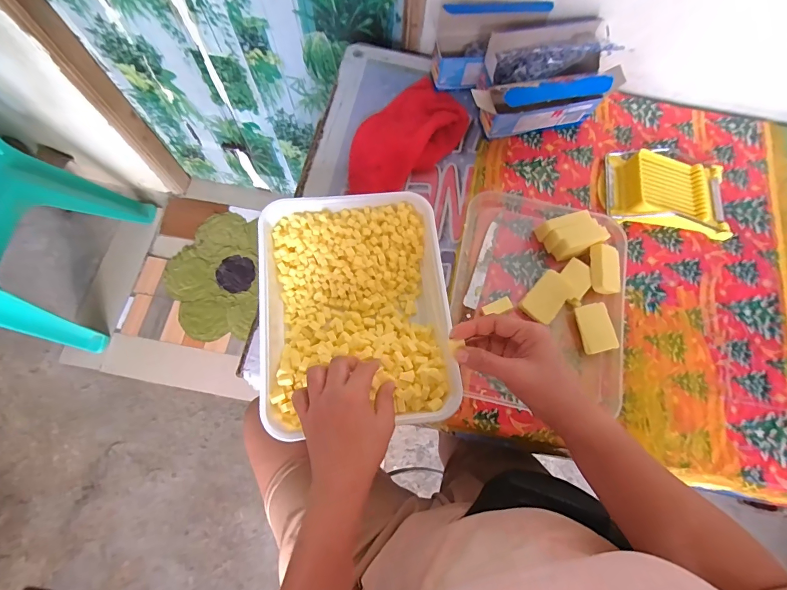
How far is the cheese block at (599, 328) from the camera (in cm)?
51.1
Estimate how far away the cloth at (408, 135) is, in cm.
58.7
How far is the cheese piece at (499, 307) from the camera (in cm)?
52.1
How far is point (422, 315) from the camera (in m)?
0.452
